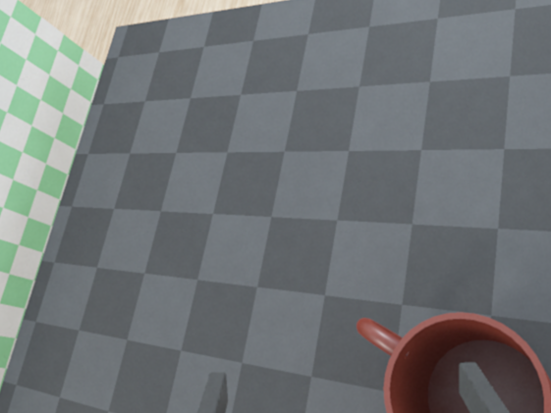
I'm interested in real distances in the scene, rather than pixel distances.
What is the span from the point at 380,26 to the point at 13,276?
1.601ft

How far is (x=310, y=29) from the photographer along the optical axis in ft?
1.618

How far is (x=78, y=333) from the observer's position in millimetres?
500

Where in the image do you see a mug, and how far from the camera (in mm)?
(435, 375), 347 mm

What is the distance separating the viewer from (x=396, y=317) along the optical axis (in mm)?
374

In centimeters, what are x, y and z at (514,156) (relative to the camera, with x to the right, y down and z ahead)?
(16.3, -3.4, 37.3)

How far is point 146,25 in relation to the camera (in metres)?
0.601

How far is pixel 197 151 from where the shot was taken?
50.7 centimetres

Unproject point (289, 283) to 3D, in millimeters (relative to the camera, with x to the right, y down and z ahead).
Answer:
(10, 59, 420)

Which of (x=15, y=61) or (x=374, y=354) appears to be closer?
(x=374, y=354)

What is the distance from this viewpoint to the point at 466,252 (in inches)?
14.46

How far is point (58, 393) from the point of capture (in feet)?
1.597

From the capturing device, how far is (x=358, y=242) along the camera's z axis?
40.5 centimetres

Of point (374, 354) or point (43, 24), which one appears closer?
point (374, 354)

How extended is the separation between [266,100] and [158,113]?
0.399 feet

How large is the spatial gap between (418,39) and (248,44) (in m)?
0.164

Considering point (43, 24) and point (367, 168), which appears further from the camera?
point (43, 24)

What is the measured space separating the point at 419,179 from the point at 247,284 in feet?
0.511
